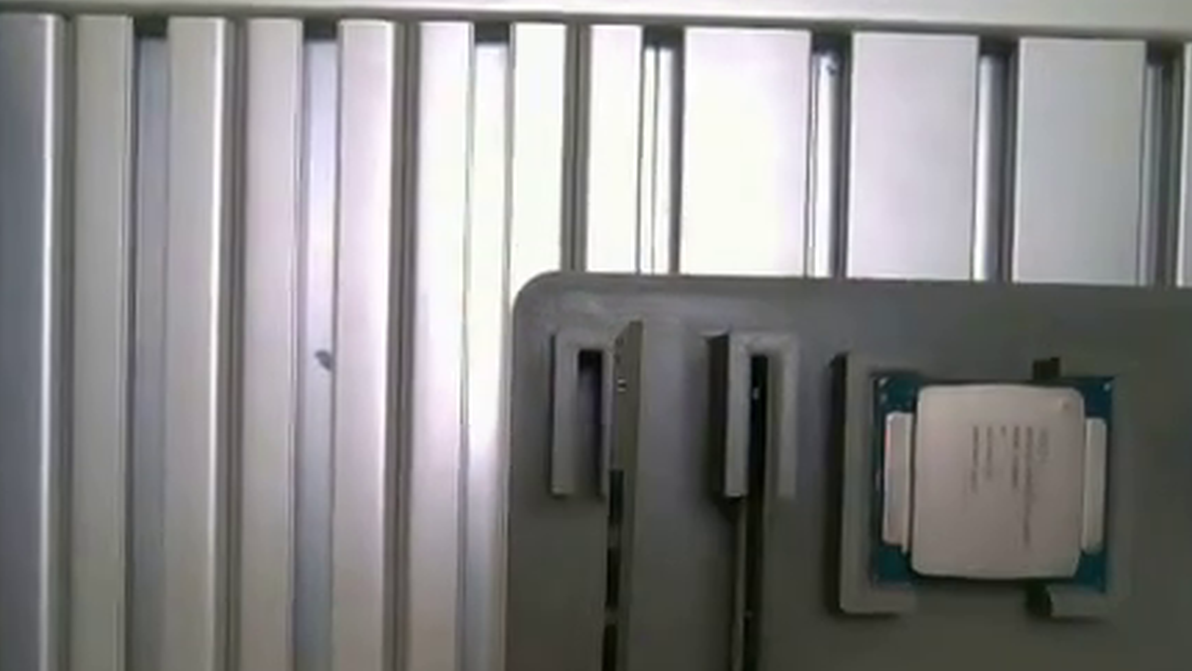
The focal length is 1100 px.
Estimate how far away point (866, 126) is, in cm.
25.5
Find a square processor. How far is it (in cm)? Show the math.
Location: (991, 467)
Opposite edges: (876, 479), (1106, 482)
Size in the image = √((1106 - 876)² + (482 - 479)²) = 230 px
Real size ≈ 5.1 cm
Depth = focal length · real size / size in the image = 1100 · 5.1 / 230 = 24.4 cm
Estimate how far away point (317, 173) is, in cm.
25.8
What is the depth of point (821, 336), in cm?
24.8
